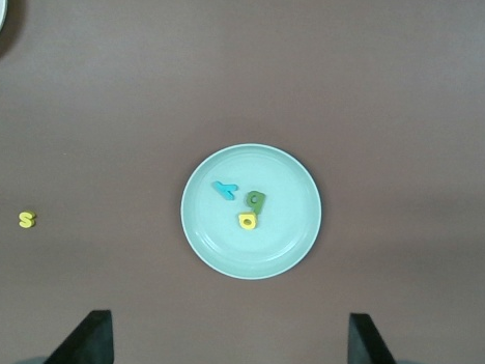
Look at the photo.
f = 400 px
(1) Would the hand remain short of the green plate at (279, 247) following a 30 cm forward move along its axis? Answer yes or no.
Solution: Yes
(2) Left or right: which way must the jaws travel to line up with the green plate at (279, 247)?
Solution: Right for the green plate at (279, 247).
